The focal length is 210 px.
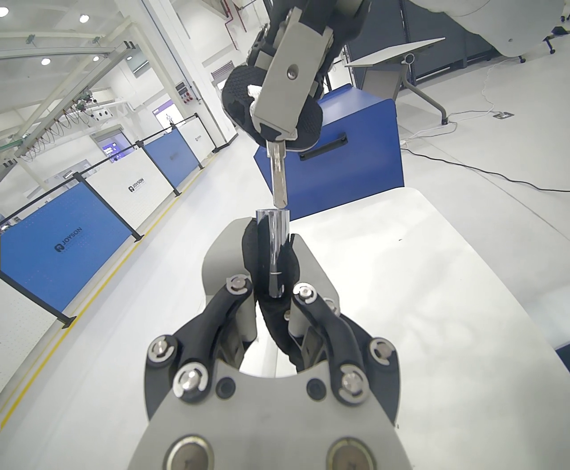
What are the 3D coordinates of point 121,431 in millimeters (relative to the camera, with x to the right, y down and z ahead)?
(-783, 996, 1005)

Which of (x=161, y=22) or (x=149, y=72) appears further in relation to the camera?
(x=149, y=72)

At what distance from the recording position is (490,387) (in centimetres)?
22.4

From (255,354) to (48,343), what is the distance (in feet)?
9.92

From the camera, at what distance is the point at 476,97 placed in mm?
2093

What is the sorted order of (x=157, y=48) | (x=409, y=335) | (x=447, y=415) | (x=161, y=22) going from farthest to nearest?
(x=157, y=48)
(x=161, y=22)
(x=409, y=335)
(x=447, y=415)

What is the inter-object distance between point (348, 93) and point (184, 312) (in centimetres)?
161.6

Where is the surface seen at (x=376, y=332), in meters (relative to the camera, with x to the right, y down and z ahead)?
(0.167, 0.149, 0.335)

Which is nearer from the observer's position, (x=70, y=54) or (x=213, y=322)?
(x=213, y=322)

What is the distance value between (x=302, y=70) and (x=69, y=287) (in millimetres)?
3332

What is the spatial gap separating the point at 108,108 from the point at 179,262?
563.9 centimetres

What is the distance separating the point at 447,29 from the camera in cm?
264.6

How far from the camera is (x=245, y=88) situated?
0.11m

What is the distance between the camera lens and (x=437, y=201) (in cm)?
132.1

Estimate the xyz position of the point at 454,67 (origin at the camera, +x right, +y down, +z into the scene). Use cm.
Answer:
(280.0, -263.8, 298.2)

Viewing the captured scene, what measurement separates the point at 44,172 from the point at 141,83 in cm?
311.8

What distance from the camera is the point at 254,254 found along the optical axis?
116 millimetres

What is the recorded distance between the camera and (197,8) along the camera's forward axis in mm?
5088

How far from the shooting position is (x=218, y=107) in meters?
5.80

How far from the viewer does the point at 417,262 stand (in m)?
0.39

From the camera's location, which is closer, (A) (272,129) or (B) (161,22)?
(A) (272,129)

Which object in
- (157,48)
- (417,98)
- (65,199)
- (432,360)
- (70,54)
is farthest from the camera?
(157,48)

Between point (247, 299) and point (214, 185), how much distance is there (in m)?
3.83
